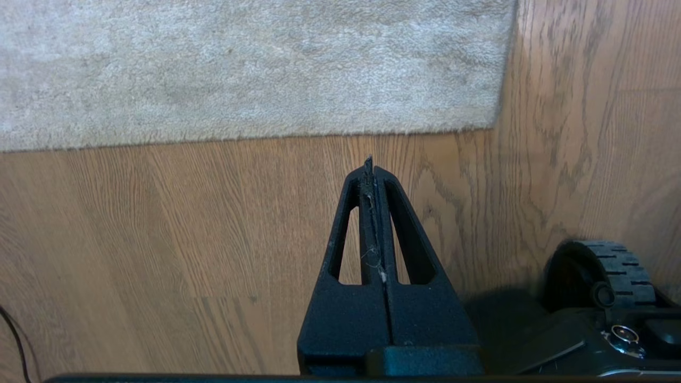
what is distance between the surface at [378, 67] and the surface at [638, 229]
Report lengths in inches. about 18.5 inches
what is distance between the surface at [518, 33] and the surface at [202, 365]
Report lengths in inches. about 29.7 inches
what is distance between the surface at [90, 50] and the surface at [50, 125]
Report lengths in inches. about 5.0 inches
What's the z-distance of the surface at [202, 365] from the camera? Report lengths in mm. about 671 millimetres
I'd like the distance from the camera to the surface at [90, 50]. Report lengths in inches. about 17.2 inches
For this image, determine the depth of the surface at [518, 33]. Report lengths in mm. about 423 millimetres
